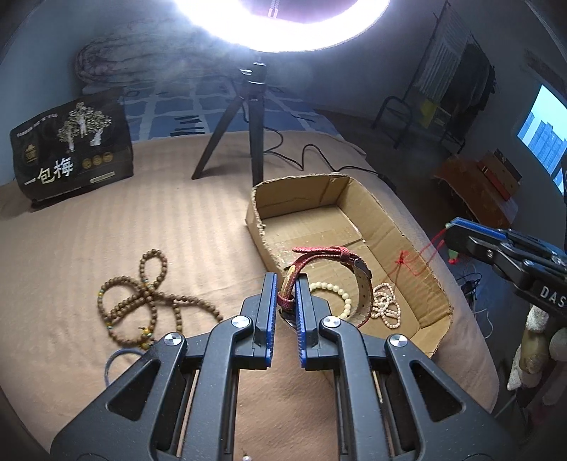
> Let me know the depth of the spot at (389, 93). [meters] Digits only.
1.639
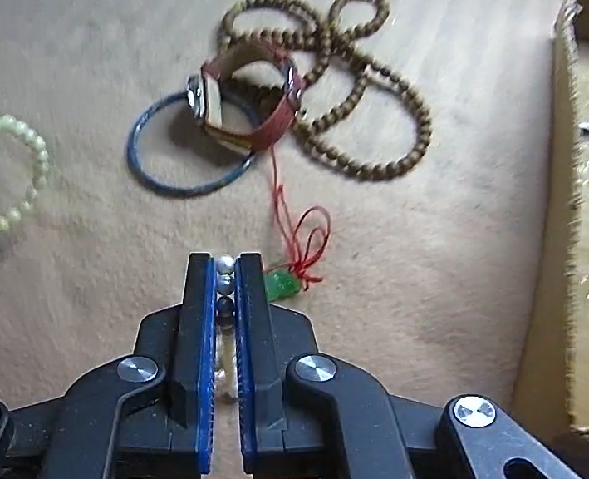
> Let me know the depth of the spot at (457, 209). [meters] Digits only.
0.240
